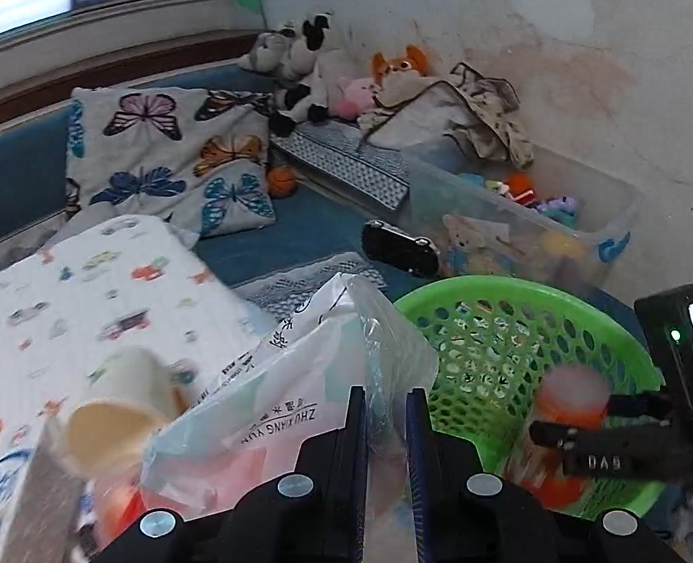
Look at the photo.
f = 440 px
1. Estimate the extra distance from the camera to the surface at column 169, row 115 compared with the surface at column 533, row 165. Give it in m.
0.154
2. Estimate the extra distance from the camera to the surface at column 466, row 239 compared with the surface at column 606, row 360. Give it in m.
0.453
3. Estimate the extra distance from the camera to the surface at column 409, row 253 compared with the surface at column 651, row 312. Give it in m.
0.722
